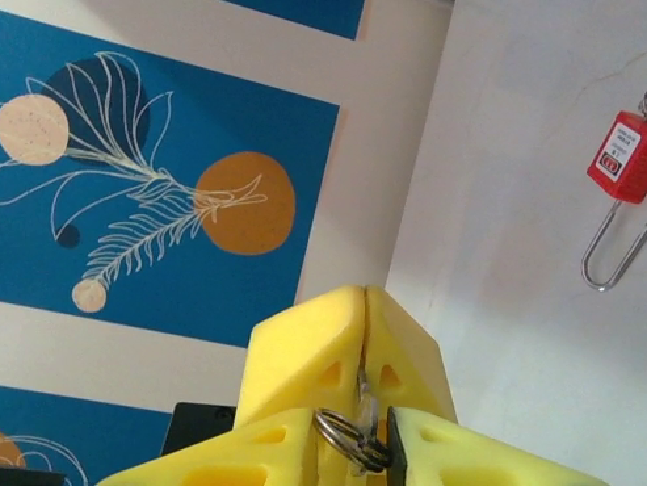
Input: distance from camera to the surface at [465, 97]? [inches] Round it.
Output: Approximately 25 inches
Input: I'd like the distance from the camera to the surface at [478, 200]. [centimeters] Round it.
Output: Approximately 54 centimeters
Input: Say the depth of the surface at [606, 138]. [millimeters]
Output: Approximately 322 millimeters
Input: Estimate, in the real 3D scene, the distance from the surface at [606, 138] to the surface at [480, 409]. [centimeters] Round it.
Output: Approximately 24 centimeters
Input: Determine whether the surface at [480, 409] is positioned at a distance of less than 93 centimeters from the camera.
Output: Yep
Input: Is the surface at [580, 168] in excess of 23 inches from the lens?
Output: Nope
